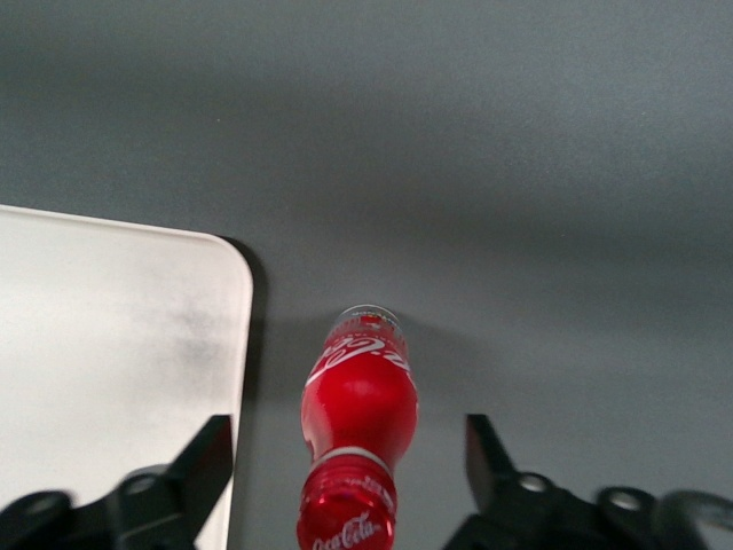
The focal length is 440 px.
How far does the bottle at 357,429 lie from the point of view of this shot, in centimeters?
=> From the viewpoint of this photo, the bottle at 357,429 is 15.1 cm away.
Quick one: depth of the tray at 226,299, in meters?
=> In this image, the depth of the tray at 226,299 is roughly 0.293 m.
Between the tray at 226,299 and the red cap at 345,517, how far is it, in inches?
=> The estimated distance from the tray at 226,299 to the red cap at 345,517 is 8.1 in.
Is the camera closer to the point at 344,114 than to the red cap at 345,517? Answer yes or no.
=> No
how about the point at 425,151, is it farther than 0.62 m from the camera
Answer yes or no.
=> No
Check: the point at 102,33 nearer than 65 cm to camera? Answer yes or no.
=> Yes
